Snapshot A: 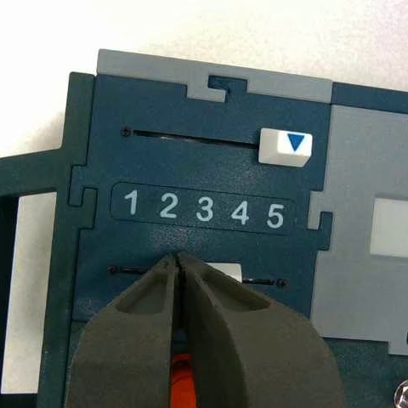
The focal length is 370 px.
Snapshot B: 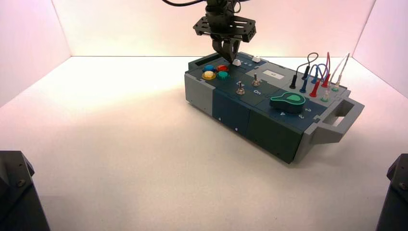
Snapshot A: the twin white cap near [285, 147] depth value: 137mm
